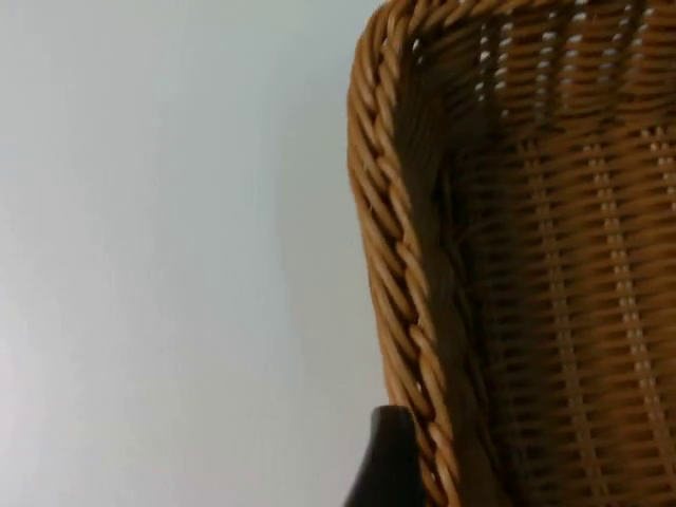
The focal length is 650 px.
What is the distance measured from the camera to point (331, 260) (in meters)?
0.251

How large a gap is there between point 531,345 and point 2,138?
0.223 m

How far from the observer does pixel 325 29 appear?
27.2 cm

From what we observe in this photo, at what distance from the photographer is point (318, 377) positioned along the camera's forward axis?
0.789 ft

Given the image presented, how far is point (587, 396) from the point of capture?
22.9 centimetres

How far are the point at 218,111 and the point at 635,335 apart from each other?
0.181 metres

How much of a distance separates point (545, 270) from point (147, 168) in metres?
0.159

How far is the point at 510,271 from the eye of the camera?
0.236 meters

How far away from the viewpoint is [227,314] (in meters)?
0.248

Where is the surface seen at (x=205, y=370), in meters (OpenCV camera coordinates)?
(-0.051, 0.039, 0.243)

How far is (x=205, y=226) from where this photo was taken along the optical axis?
0.839 ft

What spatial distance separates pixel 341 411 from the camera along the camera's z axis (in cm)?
23.8

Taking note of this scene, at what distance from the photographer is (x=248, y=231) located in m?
0.254

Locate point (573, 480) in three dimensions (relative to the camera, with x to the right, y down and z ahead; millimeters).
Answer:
(79, 73, 223)

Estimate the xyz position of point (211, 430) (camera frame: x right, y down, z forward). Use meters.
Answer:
(-0.048, 0.061, 0.238)

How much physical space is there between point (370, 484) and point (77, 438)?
0.613 feet

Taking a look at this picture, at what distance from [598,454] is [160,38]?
9.22 inches

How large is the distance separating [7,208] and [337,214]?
13.1cm
